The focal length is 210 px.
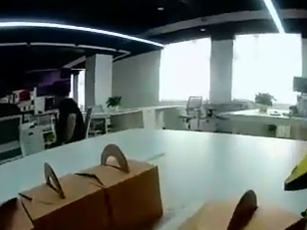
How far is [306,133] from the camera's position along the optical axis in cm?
192.0

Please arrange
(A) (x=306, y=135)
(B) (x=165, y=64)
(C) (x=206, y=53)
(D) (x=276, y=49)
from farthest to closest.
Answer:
(B) (x=165, y=64)
(C) (x=206, y=53)
(D) (x=276, y=49)
(A) (x=306, y=135)

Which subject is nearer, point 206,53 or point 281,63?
point 281,63

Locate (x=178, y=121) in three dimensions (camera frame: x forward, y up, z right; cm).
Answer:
(480.3, -16.3, 56.1)

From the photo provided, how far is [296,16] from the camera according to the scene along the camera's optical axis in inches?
110.25

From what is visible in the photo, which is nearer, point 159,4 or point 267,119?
point 267,119

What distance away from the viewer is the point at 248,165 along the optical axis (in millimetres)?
502

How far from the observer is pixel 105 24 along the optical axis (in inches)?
162.42

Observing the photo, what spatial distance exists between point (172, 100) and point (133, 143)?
4.532 m

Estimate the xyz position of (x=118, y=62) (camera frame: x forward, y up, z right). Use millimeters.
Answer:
(6504, 1657, -1204)

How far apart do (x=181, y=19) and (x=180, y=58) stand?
1.242 m

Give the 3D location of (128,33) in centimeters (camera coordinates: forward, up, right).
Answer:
(470.1, 189.4, -70.0)

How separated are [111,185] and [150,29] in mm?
4922

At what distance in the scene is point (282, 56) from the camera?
3756 mm

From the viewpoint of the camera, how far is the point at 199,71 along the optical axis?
4909 mm

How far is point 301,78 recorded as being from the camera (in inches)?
136.89

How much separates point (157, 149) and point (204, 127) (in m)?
3.950

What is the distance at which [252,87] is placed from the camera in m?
4.185

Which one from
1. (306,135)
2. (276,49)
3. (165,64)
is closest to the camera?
(306,135)

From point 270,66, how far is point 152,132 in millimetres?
3829

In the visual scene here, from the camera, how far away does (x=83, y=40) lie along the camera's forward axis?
4.887 meters

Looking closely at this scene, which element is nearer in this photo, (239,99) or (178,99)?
(239,99)

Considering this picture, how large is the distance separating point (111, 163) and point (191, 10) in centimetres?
400.7
